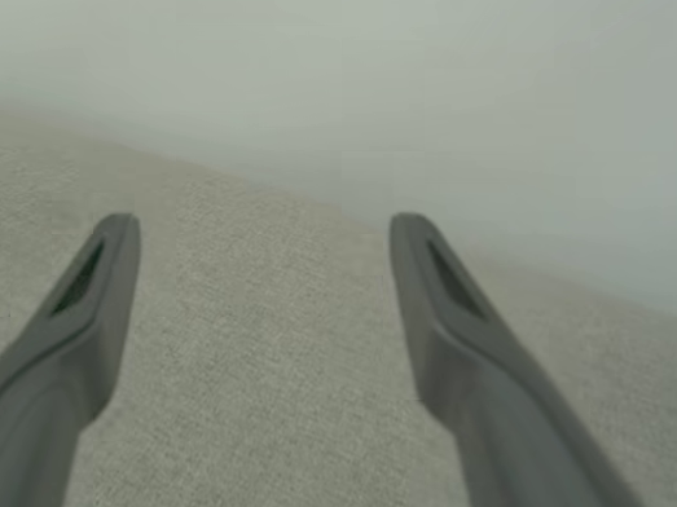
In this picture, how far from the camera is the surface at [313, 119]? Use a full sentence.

The photo places the surface at [313, 119] at a depth of 21.6 inches.

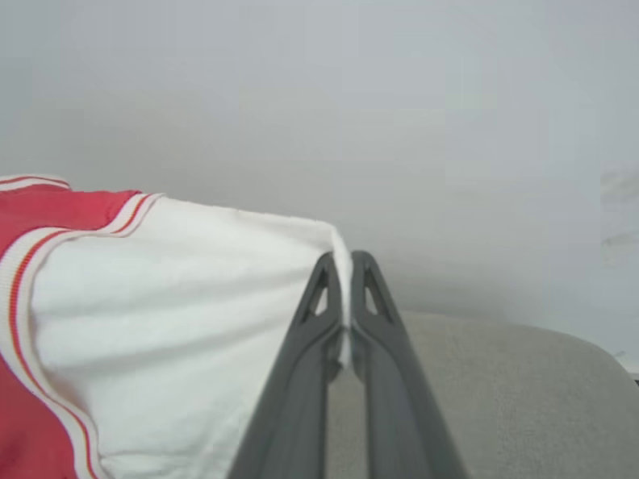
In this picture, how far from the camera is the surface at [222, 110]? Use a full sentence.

The photo places the surface at [222, 110] at a depth of 17.5 inches.

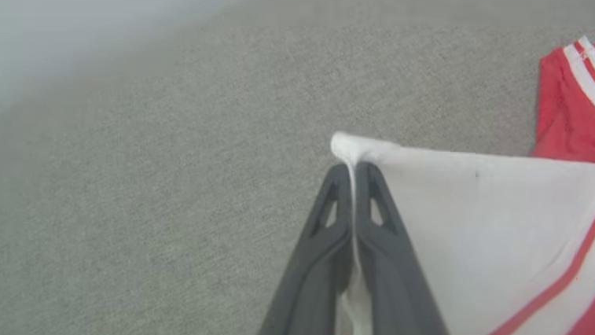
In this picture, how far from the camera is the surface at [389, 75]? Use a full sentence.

The photo places the surface at [389, 75] at a depth of 10.6 inches.

